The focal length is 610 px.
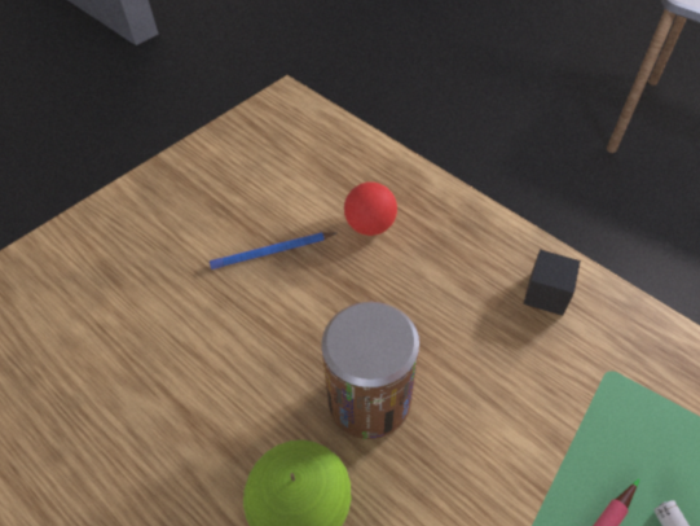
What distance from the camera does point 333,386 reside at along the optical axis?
0.474 meters

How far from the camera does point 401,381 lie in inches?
17.87

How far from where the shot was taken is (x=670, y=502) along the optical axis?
470 millimetres

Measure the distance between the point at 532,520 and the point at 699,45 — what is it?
208.0cm

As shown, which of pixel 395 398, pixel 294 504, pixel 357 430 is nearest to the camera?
pixel 294 504

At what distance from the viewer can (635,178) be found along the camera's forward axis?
1.635 m

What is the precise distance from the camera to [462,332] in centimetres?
59.0

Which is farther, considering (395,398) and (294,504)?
(395,398)

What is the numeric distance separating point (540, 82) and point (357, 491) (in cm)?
169.1

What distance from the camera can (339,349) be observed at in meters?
0.458

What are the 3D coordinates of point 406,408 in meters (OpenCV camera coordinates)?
(0.048, 0.123, 0.515)

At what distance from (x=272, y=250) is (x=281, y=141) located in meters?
0.174

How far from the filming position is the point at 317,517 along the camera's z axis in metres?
0.431

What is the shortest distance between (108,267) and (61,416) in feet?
0.523

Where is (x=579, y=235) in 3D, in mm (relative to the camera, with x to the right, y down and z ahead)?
(583, -71, 1517)

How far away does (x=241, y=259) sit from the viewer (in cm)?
64.2

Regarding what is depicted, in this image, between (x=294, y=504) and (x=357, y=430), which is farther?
(x=357, y=430)
